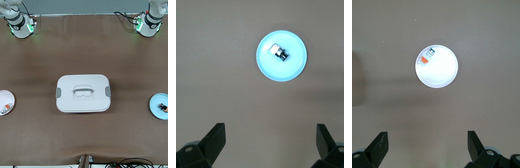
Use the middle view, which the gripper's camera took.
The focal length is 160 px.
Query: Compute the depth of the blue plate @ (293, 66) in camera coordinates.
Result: ~58.5 cm
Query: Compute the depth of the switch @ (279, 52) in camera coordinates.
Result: ~56.8 cm
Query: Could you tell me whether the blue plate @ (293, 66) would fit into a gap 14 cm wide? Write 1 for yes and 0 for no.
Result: 0
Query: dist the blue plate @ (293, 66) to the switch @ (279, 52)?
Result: ~7.4 cm
